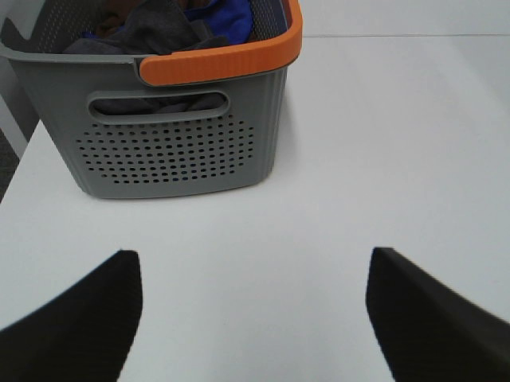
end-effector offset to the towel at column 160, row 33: 10.4 cm left; 6.2 cm up; 39.4 cm forward
